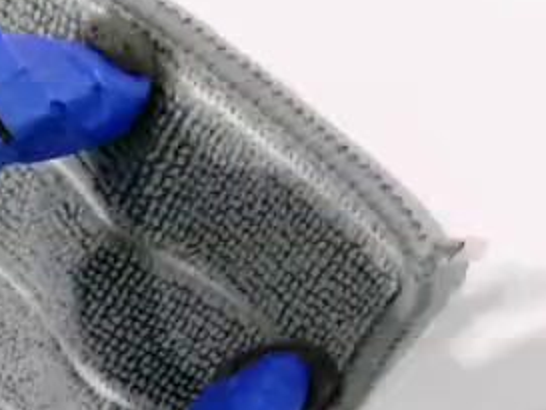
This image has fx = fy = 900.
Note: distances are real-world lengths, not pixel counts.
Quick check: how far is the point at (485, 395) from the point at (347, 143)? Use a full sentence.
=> Between the point at (485, 395) and the point at (347, 143), the distance is 5 cm.
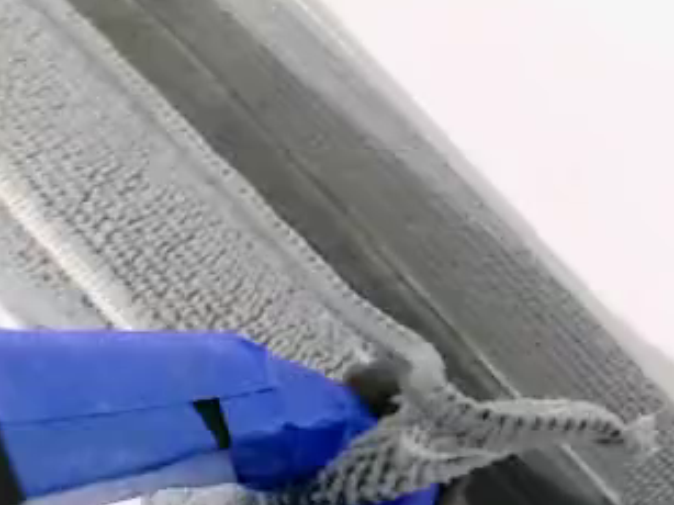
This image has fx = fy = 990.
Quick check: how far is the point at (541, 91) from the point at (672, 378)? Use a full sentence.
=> Between the point at (541, 91) and the point at (672, 378), the distance is 6 cm.
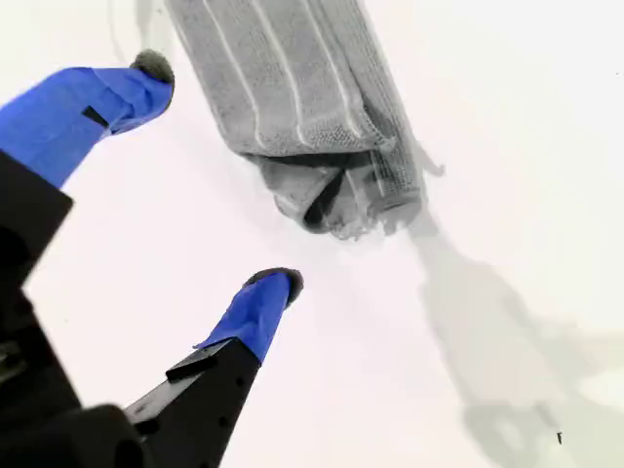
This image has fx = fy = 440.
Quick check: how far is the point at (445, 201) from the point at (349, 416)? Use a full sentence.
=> Between the point at (445, 201) and the point at (349, 416), the distance is 15 cm.
